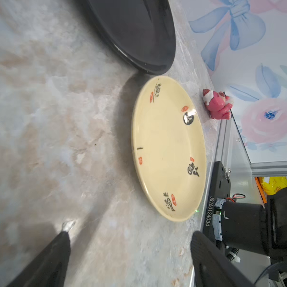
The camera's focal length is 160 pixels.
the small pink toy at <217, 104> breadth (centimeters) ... 5
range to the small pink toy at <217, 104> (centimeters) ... 29
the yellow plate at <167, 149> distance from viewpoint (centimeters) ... 20
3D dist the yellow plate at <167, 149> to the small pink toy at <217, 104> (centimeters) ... 16
